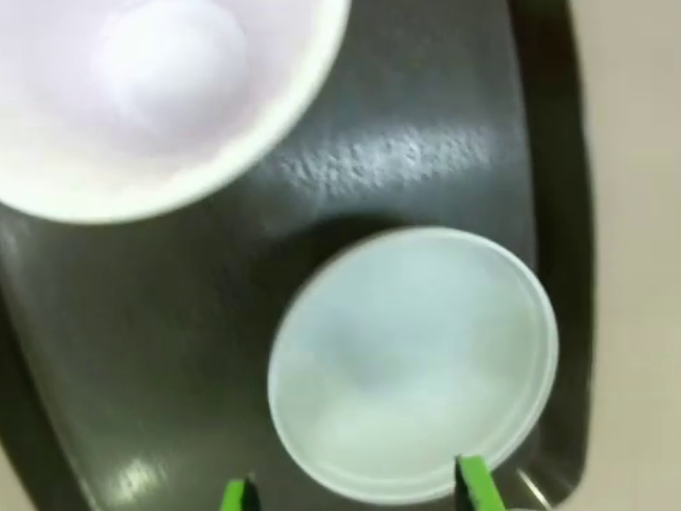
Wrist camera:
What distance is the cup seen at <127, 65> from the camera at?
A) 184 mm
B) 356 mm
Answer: A)
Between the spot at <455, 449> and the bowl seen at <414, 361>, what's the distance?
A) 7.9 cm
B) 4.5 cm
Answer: B)
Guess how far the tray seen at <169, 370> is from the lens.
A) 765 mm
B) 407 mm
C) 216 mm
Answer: C)
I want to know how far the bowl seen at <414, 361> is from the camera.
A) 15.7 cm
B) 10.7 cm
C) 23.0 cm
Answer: C)
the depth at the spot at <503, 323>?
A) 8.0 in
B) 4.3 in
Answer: A)
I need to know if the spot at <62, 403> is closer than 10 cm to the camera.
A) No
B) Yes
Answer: A)
